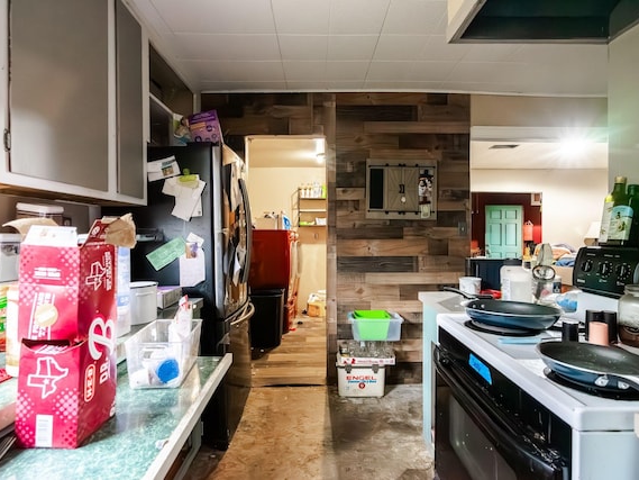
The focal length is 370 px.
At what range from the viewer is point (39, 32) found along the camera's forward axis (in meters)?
1.21

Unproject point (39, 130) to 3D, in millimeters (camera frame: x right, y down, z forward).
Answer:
(-935, -364, 1235)

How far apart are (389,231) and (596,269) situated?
1719 mm

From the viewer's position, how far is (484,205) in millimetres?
6717

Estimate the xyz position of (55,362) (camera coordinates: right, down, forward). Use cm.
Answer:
(-46, 21, 65)

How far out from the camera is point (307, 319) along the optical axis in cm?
533

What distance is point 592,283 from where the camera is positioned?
149 centimetres

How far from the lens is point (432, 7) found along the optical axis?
1.92 metres

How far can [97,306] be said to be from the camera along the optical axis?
0.71m

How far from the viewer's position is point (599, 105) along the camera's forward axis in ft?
10.3

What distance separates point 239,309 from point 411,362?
158 centimetres

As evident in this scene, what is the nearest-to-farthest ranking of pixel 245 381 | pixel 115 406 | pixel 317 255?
pixel 115 406 → pixel 245 381 → pixel 317 255

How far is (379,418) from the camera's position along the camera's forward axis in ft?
8.33

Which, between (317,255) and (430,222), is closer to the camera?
(430,222)

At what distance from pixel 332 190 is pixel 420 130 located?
88 cm

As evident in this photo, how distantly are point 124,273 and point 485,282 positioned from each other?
200 centimetres

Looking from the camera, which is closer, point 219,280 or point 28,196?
point 28,196

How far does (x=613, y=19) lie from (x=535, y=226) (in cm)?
596

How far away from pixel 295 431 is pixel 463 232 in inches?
79.5

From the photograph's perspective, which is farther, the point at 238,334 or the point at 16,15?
the point at 238,334

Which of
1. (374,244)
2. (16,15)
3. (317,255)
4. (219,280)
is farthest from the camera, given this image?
(317,255)

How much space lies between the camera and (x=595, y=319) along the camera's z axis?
1.18m

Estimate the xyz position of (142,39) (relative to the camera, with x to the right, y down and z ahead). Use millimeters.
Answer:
(-956, -1077, 1992)
